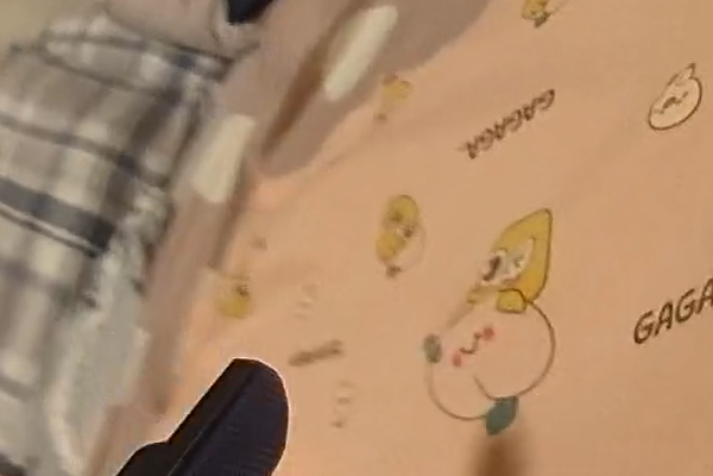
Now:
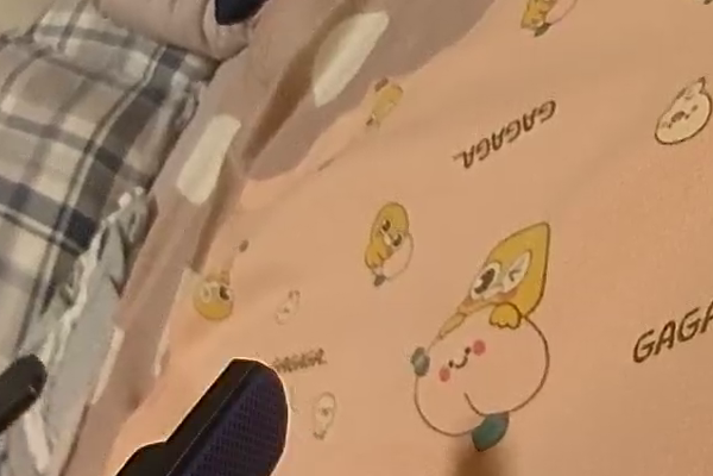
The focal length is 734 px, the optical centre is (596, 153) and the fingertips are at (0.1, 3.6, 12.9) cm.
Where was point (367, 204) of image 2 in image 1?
[379, 197]
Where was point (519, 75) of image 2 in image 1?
[521, 66]
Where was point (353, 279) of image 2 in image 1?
[367, 271]
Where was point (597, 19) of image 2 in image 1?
[593, 8]
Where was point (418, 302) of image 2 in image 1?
[430, 291]
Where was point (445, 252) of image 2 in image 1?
[453, 242]
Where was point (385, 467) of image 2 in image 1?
[402, 452]
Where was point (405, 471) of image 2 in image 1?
[421, 455]
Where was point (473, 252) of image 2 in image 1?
[480, 241]
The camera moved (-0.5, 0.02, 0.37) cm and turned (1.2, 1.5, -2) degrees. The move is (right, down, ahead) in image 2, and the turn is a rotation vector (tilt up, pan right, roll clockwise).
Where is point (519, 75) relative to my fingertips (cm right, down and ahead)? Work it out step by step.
In image 1: (521, 66)
Lens distortion: too large to triangulate
Depth by eye ≈ 17.9 cm
Right of the camera = (x - centre x) · depth / focal length = (519 - 596) · 17.9 / 734 = -1.9 cm
Down from the camera = (y - centre y) · depth / focal length = (75 - 153) · 17.9 / 734 = -1.9 cm
Offset = (right, down, depth) - fingertips = (-1.9, -1.9, 17.9) - (0.1, 3.6, 12.9) = (-2.0, -5.5, 5.0) cm
Between the fingers? no
